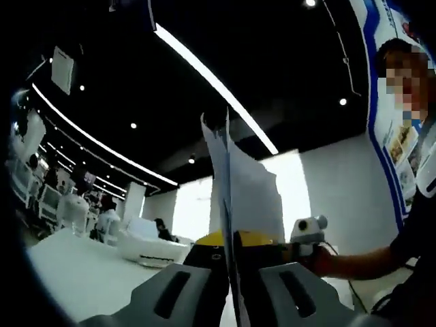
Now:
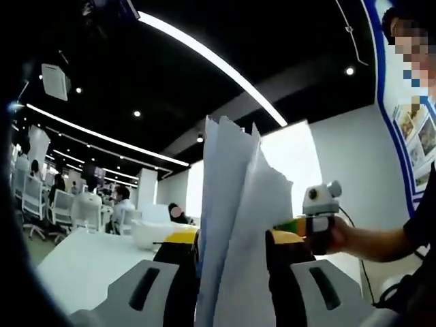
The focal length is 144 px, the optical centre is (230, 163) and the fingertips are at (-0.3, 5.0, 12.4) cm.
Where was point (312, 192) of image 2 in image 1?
[301, 223]
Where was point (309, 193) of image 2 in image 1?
[299, 224]
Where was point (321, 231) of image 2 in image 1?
[306, 256]
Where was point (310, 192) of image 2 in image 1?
[300, 223]
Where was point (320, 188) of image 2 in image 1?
[309, 220]
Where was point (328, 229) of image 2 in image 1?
[312, 254]
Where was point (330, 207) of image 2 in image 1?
[316, 237]
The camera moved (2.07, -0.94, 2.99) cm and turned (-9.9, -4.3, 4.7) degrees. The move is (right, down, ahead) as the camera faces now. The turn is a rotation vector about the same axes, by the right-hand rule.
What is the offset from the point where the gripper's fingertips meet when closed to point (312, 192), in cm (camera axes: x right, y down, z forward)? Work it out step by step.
Same point in image 1: (301, 223)
Lens distortion: too large to triangulate
Depth by eye ≈ 26.6 cm
Right of the camera ≈ 17.2 cm
Down from the camera ≈ 6.0 cm
Offset = (right, down, depth) − fingertips = (17.2, 6.0, 26.6) − (-0.3, 5.0, 12.4) = (17.5, 1.0, 14.2) cm
Between the fingers? no
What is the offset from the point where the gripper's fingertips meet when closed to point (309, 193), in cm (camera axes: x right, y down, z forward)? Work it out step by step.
Same point in image 1: (299, 224)
Lens distortion: too large to triangulate
Depth by eye ≈ 27.0 cm
Right of the camera ≈ 16.8 cm
Down from the camera ≈ 6.4 cm
Offset = (right, down, depth) − fingertips = (16.8, 6.4, 27.0) − (-0.3, 5.0, 12.4) = (17.1, 1.4, 14.6) cm
Between the fingers? no
